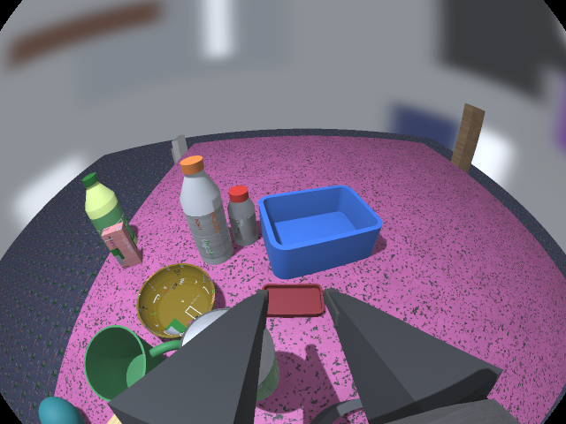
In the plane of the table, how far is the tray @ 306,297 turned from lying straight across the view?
roughly 1°
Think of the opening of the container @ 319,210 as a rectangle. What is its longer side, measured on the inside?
roughly 16.0 centimetres
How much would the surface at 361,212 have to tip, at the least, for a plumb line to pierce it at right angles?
roughly 90°
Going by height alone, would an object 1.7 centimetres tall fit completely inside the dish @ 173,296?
yes
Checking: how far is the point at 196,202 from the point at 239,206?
roughly 7.5 centimetres
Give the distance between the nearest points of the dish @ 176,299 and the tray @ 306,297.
roughly 5.7 centimetres
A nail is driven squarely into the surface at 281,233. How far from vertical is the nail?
roughly 0°
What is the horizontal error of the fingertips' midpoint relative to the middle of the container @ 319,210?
roughly 19.1 centimetres
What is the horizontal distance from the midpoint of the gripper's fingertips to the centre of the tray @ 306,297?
roughly 6.6 centimetres
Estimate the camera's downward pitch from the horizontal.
roughly 37°
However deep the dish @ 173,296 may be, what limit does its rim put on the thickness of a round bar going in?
roughly 11.0 centimetres
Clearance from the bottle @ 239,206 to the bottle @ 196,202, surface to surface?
roughly 0.8 centimetres
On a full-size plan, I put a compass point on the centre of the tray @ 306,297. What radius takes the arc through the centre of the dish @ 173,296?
roughly 15.5 centimetres
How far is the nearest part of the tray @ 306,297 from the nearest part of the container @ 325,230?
roughly 1.4 centimetres
